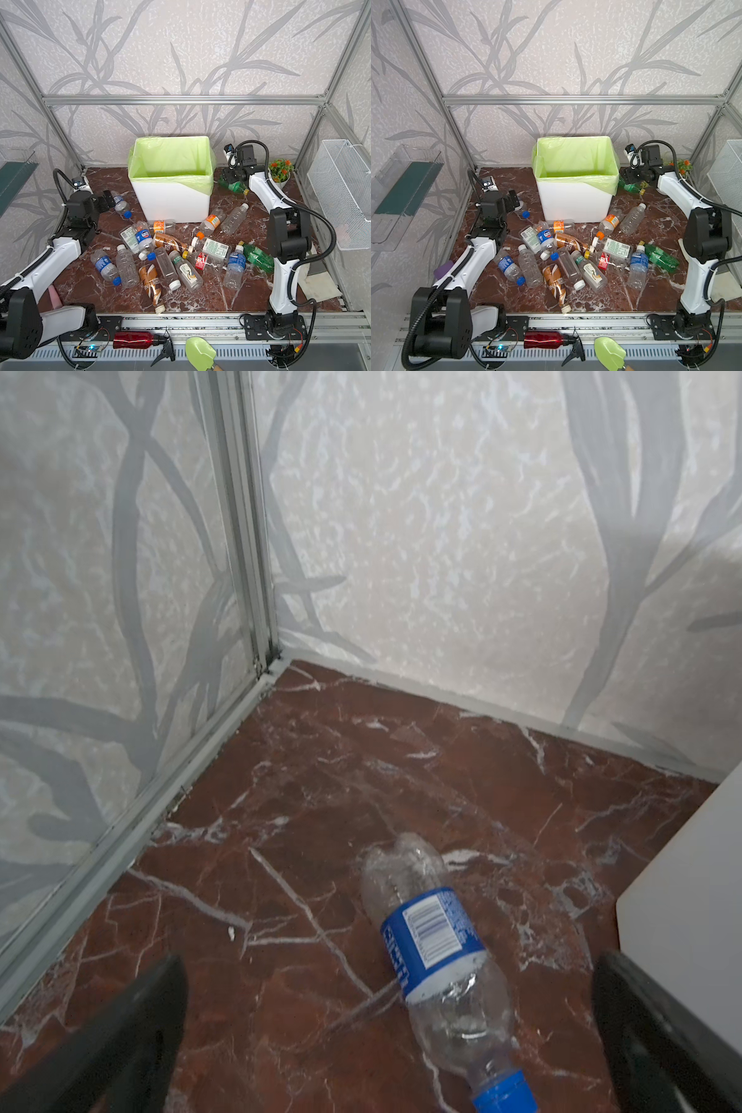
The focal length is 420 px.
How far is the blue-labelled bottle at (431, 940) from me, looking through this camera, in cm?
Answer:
25 centimeters
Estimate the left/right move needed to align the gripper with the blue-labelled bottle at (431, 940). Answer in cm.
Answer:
Right 3 centimeters
